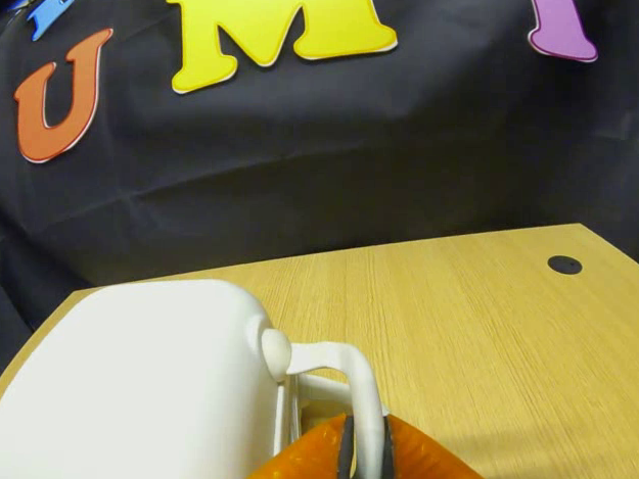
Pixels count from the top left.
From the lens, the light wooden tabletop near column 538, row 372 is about 230 mm away.
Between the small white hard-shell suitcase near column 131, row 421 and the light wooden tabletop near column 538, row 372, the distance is 324 mm.
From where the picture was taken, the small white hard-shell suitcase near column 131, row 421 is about 111 mm away.
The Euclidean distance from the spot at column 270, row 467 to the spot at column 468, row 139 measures 498 mm.
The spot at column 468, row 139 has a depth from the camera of 433 mm.
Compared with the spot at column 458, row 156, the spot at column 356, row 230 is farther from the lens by 74 mm.
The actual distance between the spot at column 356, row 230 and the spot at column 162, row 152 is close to 360 mm.
